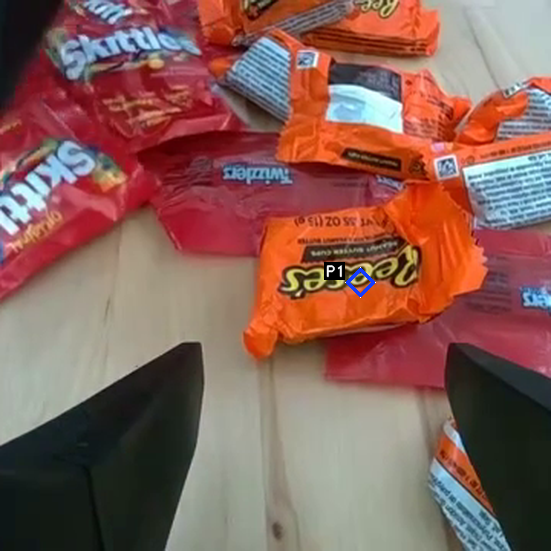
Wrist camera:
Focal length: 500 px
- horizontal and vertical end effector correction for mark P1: Right by 1.1 cm, up by 0.3 cm
